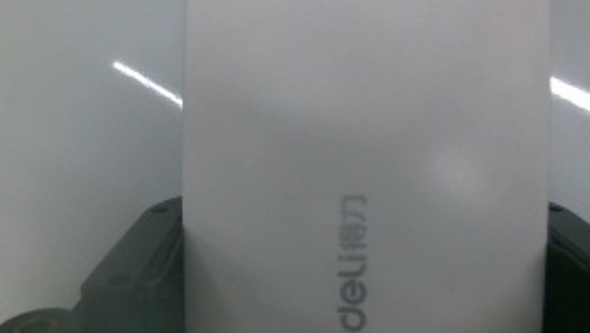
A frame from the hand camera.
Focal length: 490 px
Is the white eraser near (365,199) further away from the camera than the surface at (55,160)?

no

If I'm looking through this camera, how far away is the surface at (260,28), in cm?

It's 8.7 cm away.

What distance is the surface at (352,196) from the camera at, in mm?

Roughly 83 mm.

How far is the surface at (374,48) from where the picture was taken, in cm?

Roughly 8.5 cm.

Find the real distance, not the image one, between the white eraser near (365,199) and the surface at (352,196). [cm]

The distance is about 0.2 cm.

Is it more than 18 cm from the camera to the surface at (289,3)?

no

